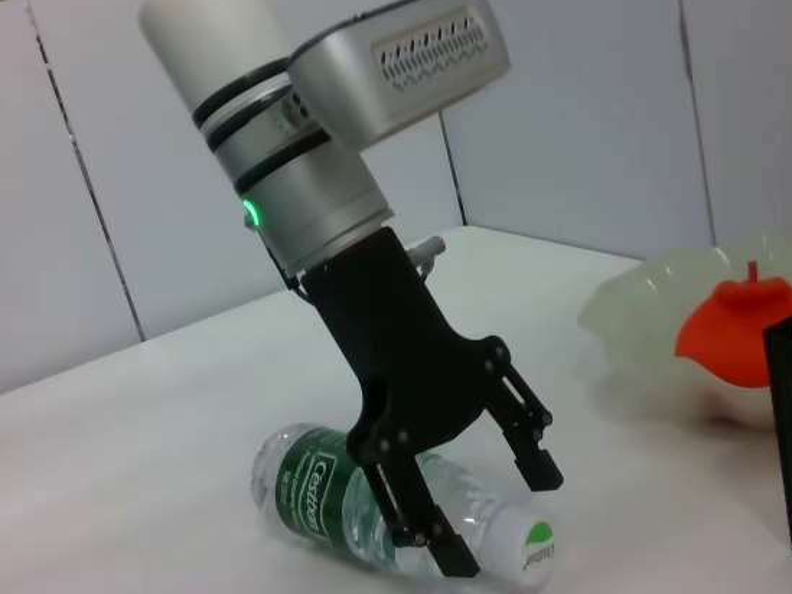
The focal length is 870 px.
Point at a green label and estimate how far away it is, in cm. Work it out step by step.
Pixel: (316, 470)
Opposite edges: (310, 539), (322, 428)
Span in pixels = √((322 - 310)² + (539 - 428)²) = 112 px
Actual span ≈ 5.8 cm
Depth = focal length × actual span / span in pixels = 870 × 5.8 / 112 = 45.1 cm
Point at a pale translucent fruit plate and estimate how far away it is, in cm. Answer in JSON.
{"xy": [638, 312], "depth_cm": 59.9}
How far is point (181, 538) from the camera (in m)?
0.528
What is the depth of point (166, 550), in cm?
52.1
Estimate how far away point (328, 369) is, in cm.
73.0
